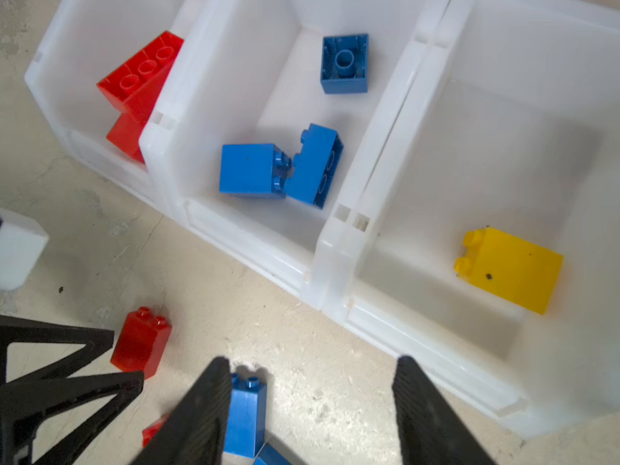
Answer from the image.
Does the yellow lego seen at (507, 265) appear on the left or right relative to the tool tip?
1: right
2: left
1
For the TCP to reach the blue brick seen at (344, 56), what translation is needed in the TCP frame?
1: 2.5 cm right, 7.0 cm up, 17.9 cm forward
2: 2.5 cm right, 7.0 cm down, 17.9 cm forward
3: 2.5 cm left, 7.0 cm down, 17.9 cm forward
4: 2.5 cm left, 7.0 cm up, 17.9 cm forward
1
The yellow lego seen at (507, 265) is how far from the camera?
1: 17.1 cm
2: 8.0 cm
1
Of the small blue lego seen at (316, 161) and the red lego seen at (137, 353), which is nearer to your fingertips?
1: the small blue lego
2: the red lego
1
